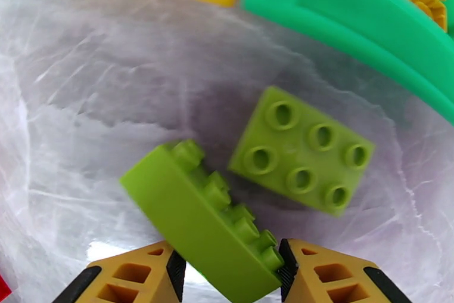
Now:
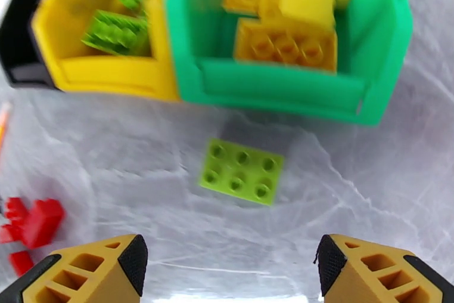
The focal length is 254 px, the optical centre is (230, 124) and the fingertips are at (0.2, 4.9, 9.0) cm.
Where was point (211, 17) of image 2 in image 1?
out of view
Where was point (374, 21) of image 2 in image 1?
out of view
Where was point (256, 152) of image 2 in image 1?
[346, 132]
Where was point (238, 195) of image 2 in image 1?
[297, 196]
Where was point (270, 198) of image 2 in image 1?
[343, 207]
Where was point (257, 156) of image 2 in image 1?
[347, 140]
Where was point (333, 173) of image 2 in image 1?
[398, 178]
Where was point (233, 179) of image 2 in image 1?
[302, 170]
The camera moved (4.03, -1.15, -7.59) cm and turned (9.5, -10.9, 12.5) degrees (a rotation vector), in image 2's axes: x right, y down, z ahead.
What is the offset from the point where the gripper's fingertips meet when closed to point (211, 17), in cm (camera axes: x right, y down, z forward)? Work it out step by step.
Same point in image 1: out of view, so can't triangulate
Depth by eye ≈ 15.1 cm
Right of the camera ≈ -1.2 cm
Down from the camera ≈ -6.9 cm
Offset = (right, down, depth) - fingertips = (-1.2, -6.9, 15.1) - (0.2, 4.9, 9.0) = (-1.4, -11.8, 6.1) cm
Between the fingers? no
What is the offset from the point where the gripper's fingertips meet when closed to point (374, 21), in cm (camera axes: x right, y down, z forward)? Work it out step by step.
Same point in image 1: out of view, so can't triangulate
Depth by eye ≈ 11.4 cm
Right of the camera ≈ 8.1 cm
Down from the camera ≈ -5.8 cm
Offset = (right, down, depth) - fingertips = (8.1, -5.8, 11.4) - (0.2, 4.9, 9.0) = (7.9, -10.7, 2.4) cm
Between the fingers? no
